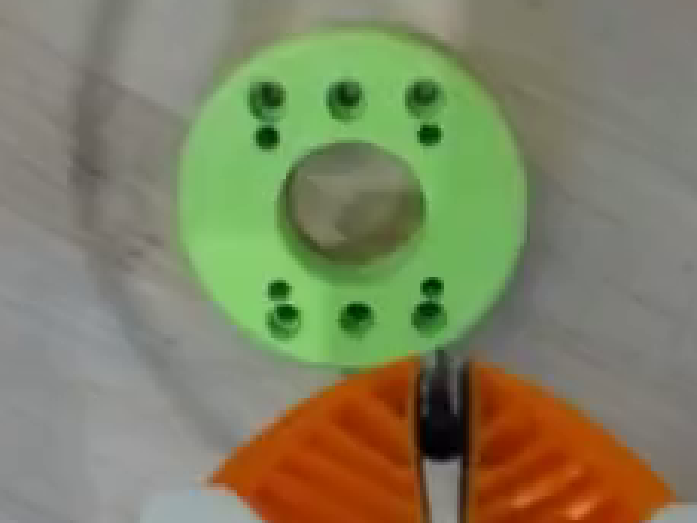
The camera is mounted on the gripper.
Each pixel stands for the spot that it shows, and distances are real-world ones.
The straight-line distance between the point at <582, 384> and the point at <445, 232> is 7 cm.
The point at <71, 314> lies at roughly 32 cm from the camera.
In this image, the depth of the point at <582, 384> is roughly 32 cm.
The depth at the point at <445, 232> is 29 cm.
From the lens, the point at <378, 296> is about 29 cm away.
